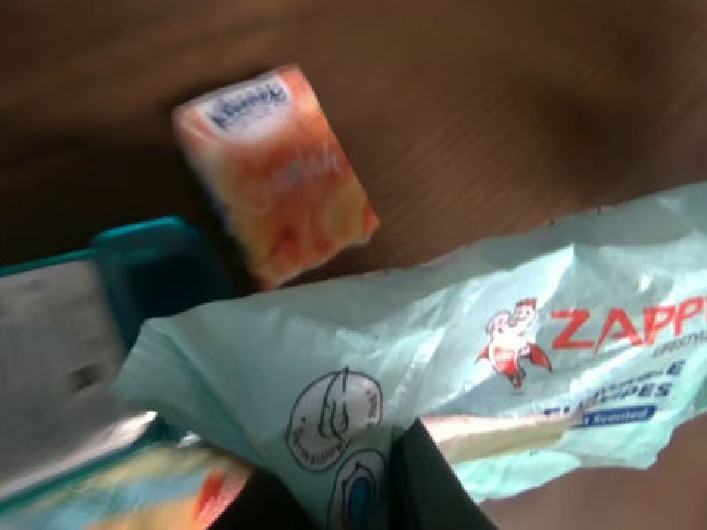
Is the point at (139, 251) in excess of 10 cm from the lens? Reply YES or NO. YES.
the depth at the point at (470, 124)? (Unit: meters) Around 0.235 m.
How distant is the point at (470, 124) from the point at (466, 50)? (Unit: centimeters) Around 3.9 cm.
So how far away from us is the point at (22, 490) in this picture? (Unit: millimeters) Around 118 mm.
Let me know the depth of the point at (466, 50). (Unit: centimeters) Around 24.0 cm.
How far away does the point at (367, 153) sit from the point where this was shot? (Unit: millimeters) Around 214 mm.
